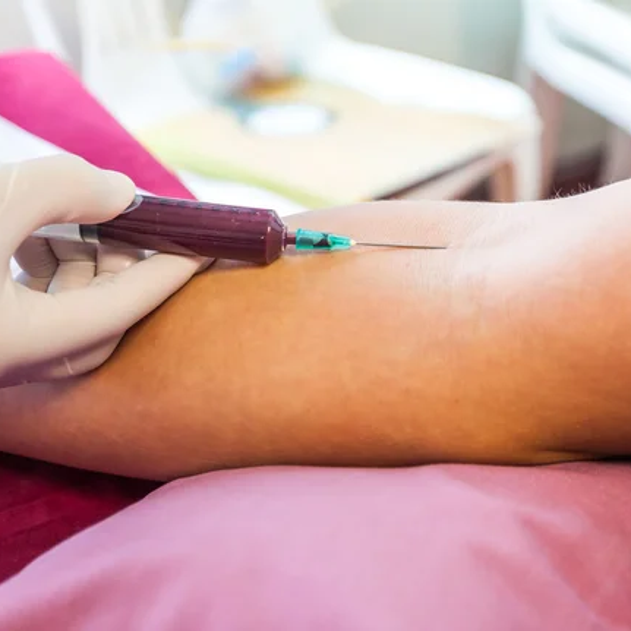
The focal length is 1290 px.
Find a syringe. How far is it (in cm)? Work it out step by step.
Pixel: (204, 230)
Endpoints: (37, 230), (444, 248)
Size in the image = sqrt((444 - 37)^2 + (248 - 230)^2) = 407 px
Real size: about 10.4 cm
Distance = focal length * real size / size in the image = 1290 * 10.4 / 407 = 33.0 cm
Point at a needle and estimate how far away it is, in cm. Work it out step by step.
Pixel: (400, 246)
Endpoints: (355, 243), (445, 248)
Size in the image = sqrt((445 - 355)^2 + (248 - 243)^2) = 90 px
Real size: about 2.4 cm
Distance = focal length * real size / size in the image = 1290 * 2.4 / 90 = 34.4 cm
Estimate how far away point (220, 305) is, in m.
0.338
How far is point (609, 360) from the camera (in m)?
0.295
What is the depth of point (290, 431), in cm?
32.0
